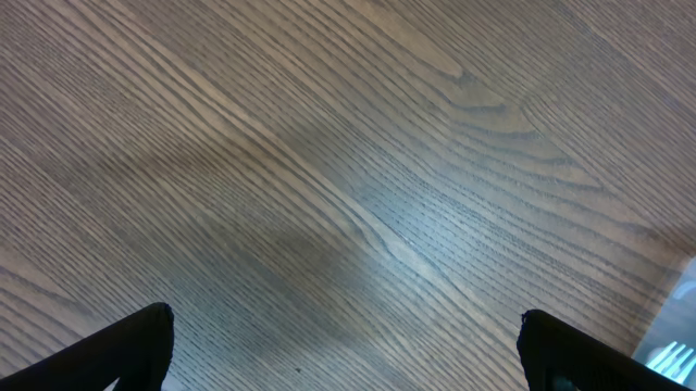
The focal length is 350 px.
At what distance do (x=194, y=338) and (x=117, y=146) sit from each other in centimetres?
13.4

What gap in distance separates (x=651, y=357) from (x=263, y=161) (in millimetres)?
307

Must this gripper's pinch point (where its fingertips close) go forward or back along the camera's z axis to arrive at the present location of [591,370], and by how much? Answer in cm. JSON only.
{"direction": "back", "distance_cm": 2.7}

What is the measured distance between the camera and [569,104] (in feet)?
0.839

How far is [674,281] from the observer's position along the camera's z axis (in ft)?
0.838

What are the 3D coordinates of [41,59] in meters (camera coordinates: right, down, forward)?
(-0.198, -0.089, 0.226)

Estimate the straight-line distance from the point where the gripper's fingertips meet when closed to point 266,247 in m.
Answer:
0.147

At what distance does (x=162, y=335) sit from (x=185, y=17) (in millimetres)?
222

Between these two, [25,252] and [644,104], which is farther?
[644,104]

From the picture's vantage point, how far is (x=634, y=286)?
253 mm

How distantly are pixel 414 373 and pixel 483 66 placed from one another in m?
0.219

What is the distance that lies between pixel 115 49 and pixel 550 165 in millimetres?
309

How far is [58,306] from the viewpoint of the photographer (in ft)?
0.720

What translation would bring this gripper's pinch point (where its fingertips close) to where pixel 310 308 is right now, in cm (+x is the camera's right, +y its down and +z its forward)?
(-2.4, 4.0, 13.7)

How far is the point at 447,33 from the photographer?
0.823 ft

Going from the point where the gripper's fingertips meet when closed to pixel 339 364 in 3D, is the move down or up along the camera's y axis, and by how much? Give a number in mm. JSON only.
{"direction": "down", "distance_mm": 77}

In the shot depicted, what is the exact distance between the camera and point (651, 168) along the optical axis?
0.848 ft

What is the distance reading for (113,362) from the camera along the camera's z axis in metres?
0.072

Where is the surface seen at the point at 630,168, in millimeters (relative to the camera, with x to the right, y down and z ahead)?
(207, -21, 257)

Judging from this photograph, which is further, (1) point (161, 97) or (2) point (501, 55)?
(2) point (501, 55)

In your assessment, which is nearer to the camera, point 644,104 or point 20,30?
point 20,30

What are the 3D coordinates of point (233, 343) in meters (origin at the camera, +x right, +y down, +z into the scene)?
(-0.075, 0.095, 0.227)

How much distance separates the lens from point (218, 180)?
0.231 meters

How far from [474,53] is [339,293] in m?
0.193

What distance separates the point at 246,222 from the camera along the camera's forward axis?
23.2cm
